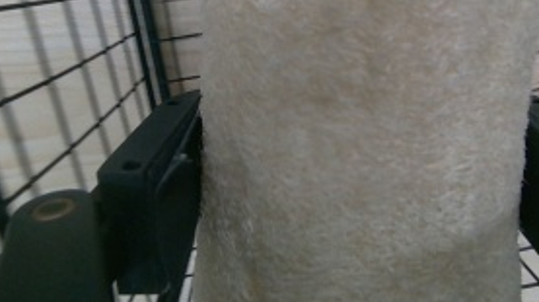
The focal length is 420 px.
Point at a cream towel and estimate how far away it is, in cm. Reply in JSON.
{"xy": [364, 139], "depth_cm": 6.6}
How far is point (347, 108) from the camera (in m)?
0.07
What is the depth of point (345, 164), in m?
0.07
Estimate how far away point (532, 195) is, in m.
0.08
